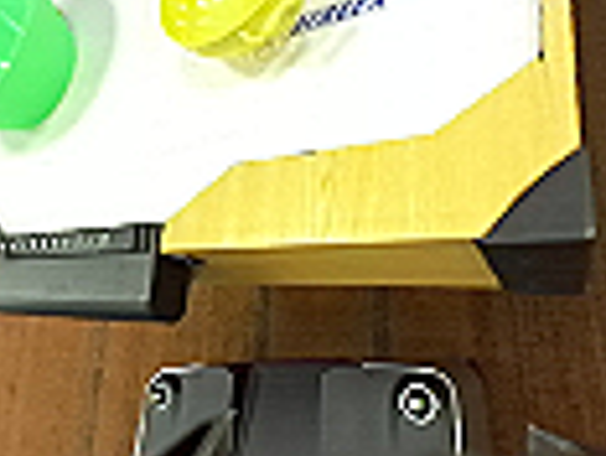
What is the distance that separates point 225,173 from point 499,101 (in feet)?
0.60

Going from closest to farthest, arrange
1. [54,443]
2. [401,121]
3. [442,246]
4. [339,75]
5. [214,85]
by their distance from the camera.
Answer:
[442,246] < [401,121] < [339,75] < [214,85] < [54,443]

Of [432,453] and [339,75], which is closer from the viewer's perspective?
[339,75]

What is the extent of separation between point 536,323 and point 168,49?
80.6cm

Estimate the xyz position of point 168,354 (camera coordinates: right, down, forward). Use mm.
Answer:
(-386, 366, 1347)

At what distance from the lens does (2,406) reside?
168.1 centimetres

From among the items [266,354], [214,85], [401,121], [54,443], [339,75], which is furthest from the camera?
[54,443]

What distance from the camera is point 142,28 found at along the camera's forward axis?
474 mm

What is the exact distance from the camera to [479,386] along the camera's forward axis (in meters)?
0.76

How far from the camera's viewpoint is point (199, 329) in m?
1.31

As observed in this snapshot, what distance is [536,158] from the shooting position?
229 millimetres

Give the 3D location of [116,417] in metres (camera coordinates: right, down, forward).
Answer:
(-0.550, 0.561, 1.384)

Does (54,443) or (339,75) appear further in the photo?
(54,443)

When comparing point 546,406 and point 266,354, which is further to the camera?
point 266,354

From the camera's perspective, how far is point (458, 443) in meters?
0.66

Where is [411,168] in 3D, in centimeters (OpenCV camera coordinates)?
(6.1, -3.3, 26.1)

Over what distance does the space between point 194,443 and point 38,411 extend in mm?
1785

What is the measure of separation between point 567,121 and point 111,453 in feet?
4.91

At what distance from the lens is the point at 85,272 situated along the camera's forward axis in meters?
0.37

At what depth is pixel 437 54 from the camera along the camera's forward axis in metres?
0.29

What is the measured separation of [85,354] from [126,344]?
0.639 feet

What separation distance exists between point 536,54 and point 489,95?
0.04 metres

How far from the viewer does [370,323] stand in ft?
3.49
